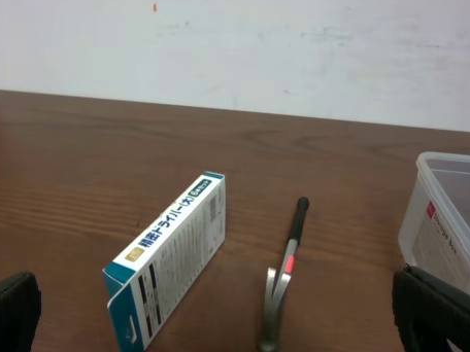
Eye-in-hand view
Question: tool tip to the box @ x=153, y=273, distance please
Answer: 14.5 cm

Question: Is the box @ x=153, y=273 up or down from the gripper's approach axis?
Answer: down

